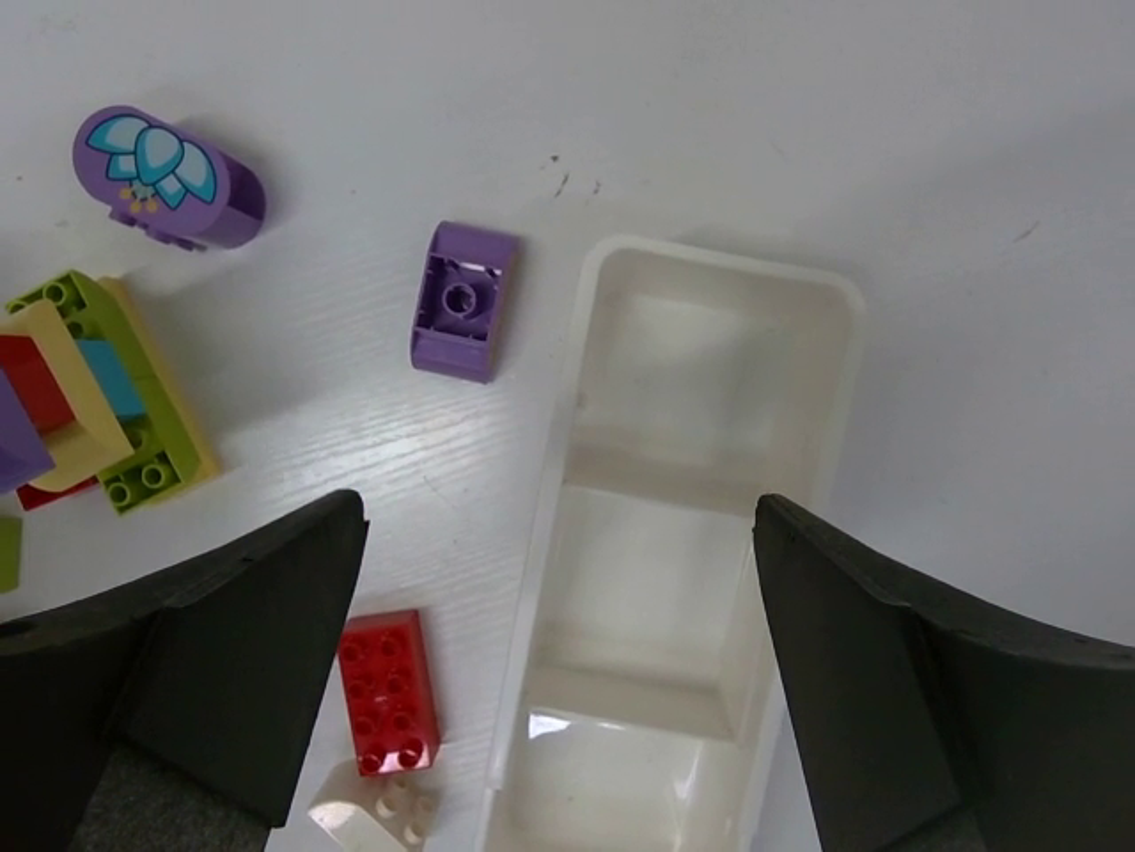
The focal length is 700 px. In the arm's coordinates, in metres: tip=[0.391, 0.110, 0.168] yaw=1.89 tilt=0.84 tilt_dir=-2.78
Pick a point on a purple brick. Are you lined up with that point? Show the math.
Purple brick: pixel (470, 261)
Going straight down, the gripper lands at: (588, 453)
Error right in the picture ≈ -0.046 m
Error up in the picture ≈ 0.077 m
Picture right, in the arm's axes = (cos(yaw), sin(yaw)) = (cos(1.89), sin(1.89)) = (-0.314, 0.949)
Picture up, in the arm's axes = (-sin(yaw), cos(yaw)) = (-0.949, -0.314)
Move = error right × picture right + error up × picture up = -0.046 × (-0.314, 0.949) + 0.077 × (-0.949, -0.314) = (-0.059, -0.068) m
Target = tip + move = (0.391, 0.110) + (-0.059, -0.068) = (0.332, 0.042) m
Distance to move = √((-0.059)² + (-0.068)²) = 0.090 m
Lined up (within 0.02 m)? 0.090 ≥ 0.02, so no
